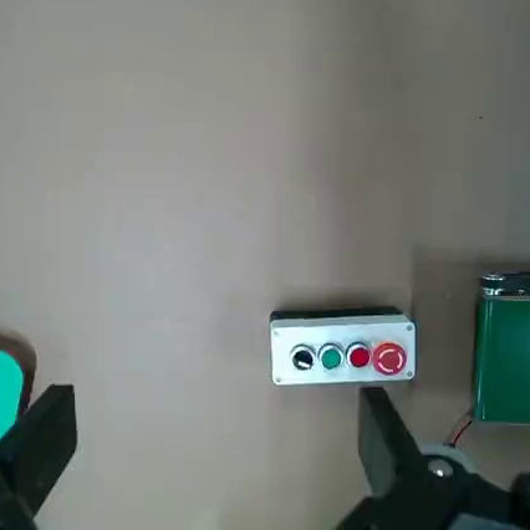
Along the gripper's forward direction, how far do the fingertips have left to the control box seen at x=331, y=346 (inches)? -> About 15.7 in along the axis.
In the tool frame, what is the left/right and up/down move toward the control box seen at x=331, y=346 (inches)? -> Move the gripper 4.0 in to the right and 5.0 in down.
